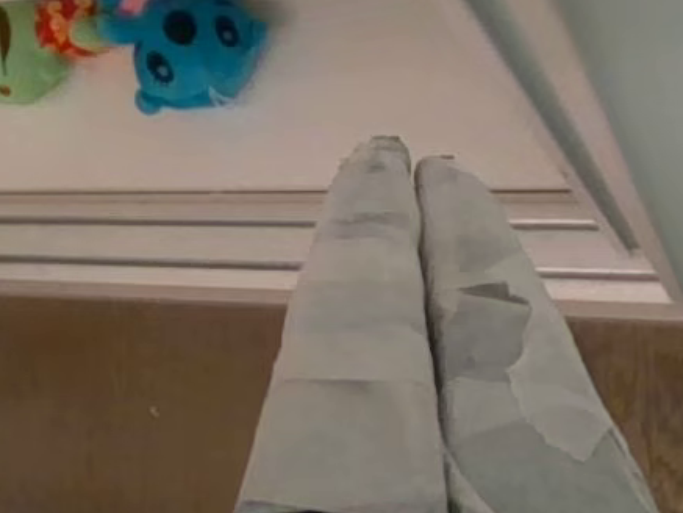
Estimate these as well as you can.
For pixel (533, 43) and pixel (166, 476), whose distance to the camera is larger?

pixel (166, 476)

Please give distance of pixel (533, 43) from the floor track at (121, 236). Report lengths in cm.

72.5

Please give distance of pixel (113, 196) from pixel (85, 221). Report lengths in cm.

4.2

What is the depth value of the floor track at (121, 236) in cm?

102.7

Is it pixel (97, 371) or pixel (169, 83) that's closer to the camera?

pixel (169, 83)

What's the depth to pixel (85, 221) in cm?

104.5

